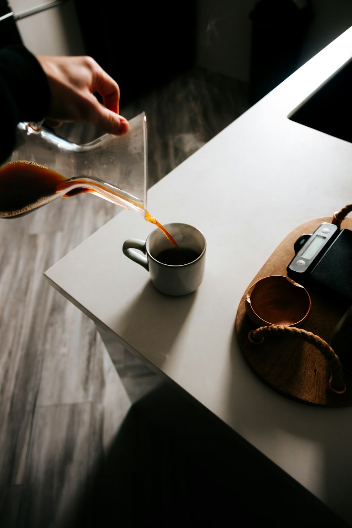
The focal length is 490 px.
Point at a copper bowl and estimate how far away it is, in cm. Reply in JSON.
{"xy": [277, 302], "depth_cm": 71.3}
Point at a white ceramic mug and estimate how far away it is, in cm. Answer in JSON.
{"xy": [165, 271], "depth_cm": 70.0}
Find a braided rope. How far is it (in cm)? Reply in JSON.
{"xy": [309, 339], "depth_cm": 59.3}
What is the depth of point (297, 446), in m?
0.62
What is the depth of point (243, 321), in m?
0.72
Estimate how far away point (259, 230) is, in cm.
84.5
